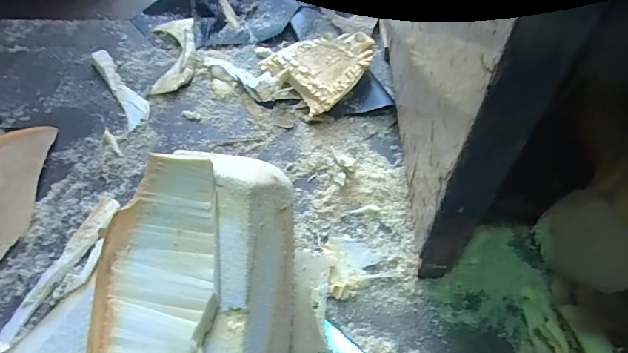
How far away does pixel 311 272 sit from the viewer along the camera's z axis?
55.5cm

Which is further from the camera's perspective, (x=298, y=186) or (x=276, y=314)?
(x=298, y=186)

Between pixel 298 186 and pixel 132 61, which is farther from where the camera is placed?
pixel 132 61

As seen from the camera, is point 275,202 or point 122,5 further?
point 122,5

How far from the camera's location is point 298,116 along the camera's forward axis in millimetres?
735

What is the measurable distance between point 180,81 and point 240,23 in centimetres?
21.6

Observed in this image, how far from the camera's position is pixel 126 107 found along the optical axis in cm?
73.8

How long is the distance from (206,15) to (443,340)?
766mm

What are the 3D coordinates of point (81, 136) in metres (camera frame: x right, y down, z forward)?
(-0.399, -0.068, 0.705)

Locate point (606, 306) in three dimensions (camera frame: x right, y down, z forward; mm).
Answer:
(384, 170, 540)

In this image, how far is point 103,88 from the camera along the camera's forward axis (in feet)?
2.520

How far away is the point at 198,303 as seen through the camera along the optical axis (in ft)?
1.276

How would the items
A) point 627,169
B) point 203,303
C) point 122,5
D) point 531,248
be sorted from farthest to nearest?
point 122,5 → point 531,248 → point 627,169 → point 203,303

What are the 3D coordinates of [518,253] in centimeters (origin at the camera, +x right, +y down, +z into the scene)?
(29.4, 11.1, 59.0)

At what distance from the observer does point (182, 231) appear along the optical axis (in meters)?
0.417

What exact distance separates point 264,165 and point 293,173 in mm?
166

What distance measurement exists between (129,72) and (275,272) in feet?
1.807

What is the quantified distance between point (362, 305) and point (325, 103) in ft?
1.115

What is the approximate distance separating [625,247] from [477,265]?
6.95 inches

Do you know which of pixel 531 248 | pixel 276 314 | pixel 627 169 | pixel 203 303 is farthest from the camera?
pixel 531 248

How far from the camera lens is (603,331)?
51.5cm

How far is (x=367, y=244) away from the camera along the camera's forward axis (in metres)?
0.603

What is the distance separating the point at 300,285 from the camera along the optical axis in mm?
545
